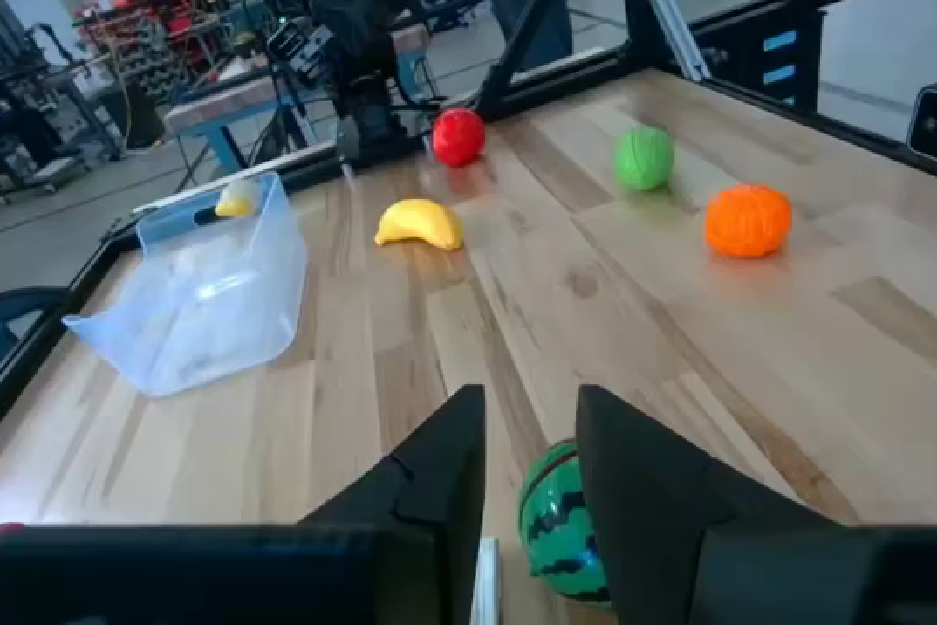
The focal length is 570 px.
Compared with the jaws, the small yellow fruit seen at (421,220) is off to the left.
In the pointing direction, the distance still to close between the jaws and the small yellow fruit seen at (421,220) is sixteen inches.
